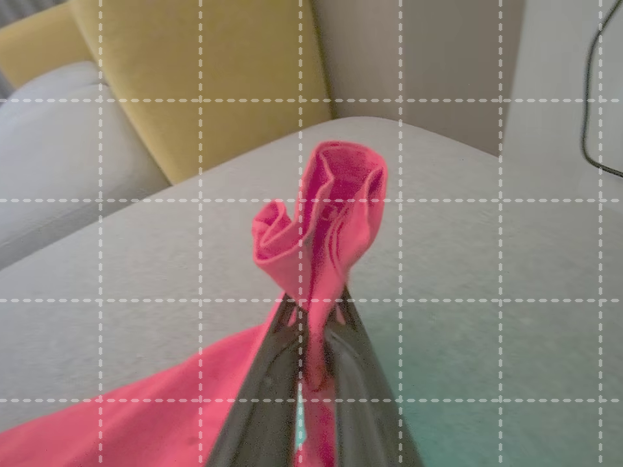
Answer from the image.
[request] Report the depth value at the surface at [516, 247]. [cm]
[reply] I'd say 19.4 centimetres.
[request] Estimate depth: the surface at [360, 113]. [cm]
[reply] The surface at [360, 113] sits about 54.5 centimetres away.
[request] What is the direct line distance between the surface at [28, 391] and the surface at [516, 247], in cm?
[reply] roughly 31.3 centimetres
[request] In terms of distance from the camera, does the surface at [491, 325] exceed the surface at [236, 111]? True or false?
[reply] false
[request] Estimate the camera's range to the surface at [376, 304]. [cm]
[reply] It's about 18.4 centimetres away.
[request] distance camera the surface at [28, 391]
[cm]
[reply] Roughly 18.3 centimetres from the viewpoint.
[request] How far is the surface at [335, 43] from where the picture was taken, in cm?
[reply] Roughly 50.8 centimetres.
